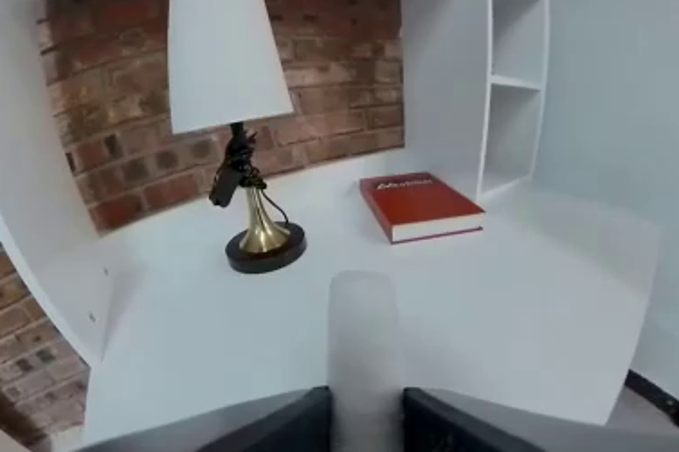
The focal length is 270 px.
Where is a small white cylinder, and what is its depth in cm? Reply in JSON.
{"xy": [361, 301], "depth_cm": 12.1}
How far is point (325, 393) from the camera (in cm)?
10.5
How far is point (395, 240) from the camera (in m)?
0.433
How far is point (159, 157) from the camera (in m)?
0.437
